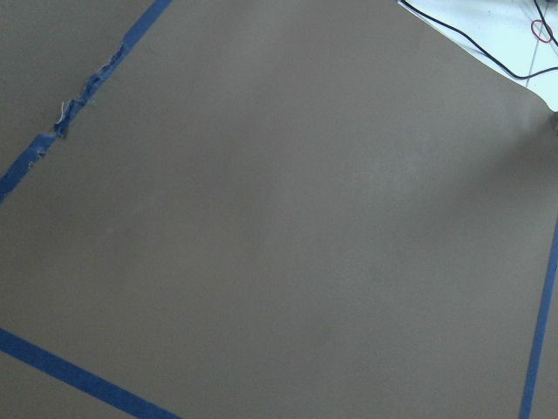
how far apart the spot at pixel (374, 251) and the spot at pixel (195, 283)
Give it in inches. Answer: ~5.3 in
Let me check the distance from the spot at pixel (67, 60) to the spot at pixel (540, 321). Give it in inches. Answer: ~16.4 in
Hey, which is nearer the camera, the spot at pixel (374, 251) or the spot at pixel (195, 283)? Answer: The spot at pixel (195, 283)
